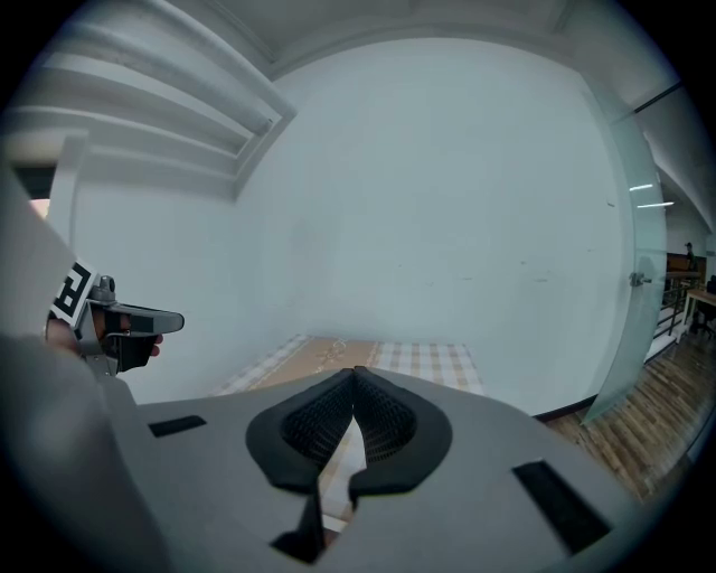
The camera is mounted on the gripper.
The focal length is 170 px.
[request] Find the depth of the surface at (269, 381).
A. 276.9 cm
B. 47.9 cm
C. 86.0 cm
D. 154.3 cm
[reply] B.
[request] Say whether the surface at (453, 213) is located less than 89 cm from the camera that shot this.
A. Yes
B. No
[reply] A.
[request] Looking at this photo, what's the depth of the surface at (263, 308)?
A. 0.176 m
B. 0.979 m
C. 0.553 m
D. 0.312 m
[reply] B.
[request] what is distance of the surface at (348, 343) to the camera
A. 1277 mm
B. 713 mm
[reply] B.
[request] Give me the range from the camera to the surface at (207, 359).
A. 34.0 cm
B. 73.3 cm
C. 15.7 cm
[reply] B.
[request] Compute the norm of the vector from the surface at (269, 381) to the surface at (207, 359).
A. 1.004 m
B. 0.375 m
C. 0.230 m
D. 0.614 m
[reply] D.
